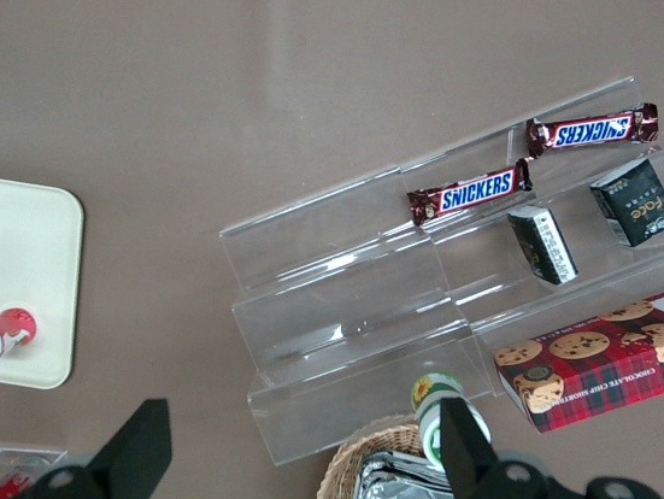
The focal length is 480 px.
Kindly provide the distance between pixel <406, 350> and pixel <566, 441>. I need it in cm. approx. 28 centimeters
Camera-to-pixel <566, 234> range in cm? approx. 58 centimeters
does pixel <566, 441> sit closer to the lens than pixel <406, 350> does no
